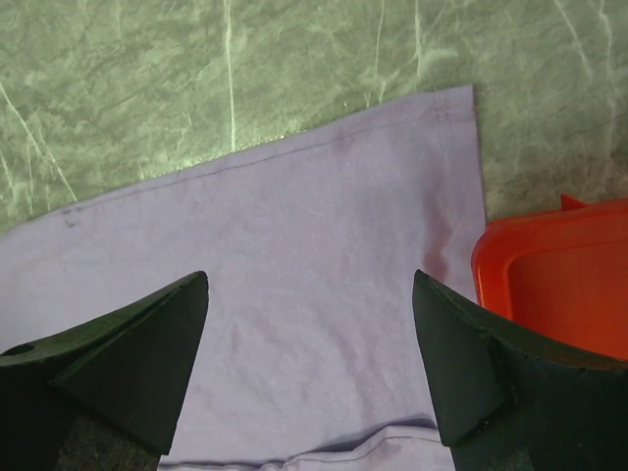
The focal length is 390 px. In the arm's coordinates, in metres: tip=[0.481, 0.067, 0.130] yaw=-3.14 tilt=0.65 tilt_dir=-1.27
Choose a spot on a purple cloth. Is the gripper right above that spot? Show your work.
Purple cloth: at (310, 228)
Going straight down, the gripper lands at: (352, 219)
Gap right in the image ~ -0.029 m
Gap up in the image ~ -0.007 m
Image right, in the arm's axes = (cos(yaw), sin(yaw)) = (cos(-3.14), sin(-3.14)) = (-1.000, -0.002)
Image up, in the arm's axes = (-sin(yaw), cos(yaw)) = (0.002, -1.000)
Move = gap right * image right + gap up * image up = -0.029 * (-1.000, -0.002) + (-0.007) * (0.002, -1.000) = (0.029, 0.007) m
New position = tip + move = (0.481, 0.067) + (0.029, 0.007) = (0.510, 0.074) m
Distance to move = sqrt(0.029**2 + 0.007**2) = 0.030 m
Lined up (within 0.02 m)? 0.030 >= 0.02, so no
